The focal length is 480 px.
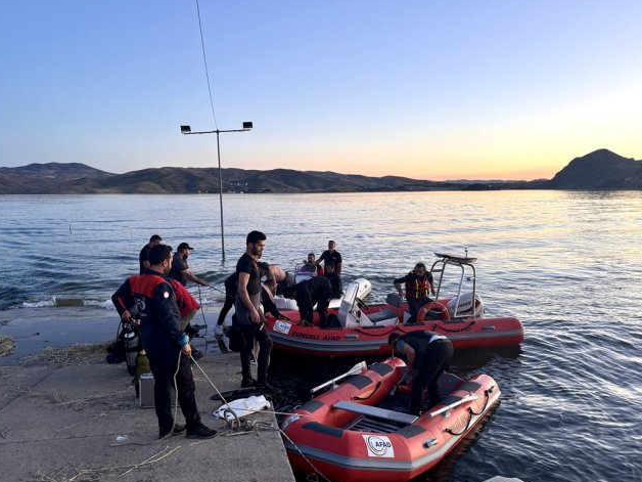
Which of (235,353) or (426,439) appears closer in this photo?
(426,439)

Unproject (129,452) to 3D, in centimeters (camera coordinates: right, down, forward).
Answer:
(-188, 208, 455)

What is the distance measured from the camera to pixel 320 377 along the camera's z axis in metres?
9.42

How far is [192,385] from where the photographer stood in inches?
189

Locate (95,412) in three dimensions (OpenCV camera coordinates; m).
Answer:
(-2.63, 2.01, 5.41)

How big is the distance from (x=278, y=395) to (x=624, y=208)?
79532 mm

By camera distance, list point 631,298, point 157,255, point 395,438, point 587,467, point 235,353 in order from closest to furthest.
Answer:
point 157,255 → point 395,438 → point 587,467 → point 235,353 → point 631,298

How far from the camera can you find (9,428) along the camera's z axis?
5005 mm

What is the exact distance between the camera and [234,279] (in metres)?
7.63

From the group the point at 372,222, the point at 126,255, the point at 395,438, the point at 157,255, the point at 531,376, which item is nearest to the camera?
the point at 157,255

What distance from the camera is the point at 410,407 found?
6.79 metres

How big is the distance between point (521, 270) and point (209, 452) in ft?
70.6

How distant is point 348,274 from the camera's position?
21.9 meters

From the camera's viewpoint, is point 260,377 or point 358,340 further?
point 358,340

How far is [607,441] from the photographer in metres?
7.34

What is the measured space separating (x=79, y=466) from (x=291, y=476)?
199cm

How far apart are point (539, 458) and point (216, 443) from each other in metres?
4.66

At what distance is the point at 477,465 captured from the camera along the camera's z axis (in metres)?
6.50

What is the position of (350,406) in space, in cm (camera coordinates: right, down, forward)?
(39, 223, 640)

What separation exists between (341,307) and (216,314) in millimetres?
3517

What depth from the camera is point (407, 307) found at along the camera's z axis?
1146 cm

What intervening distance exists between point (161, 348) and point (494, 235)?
38544mm
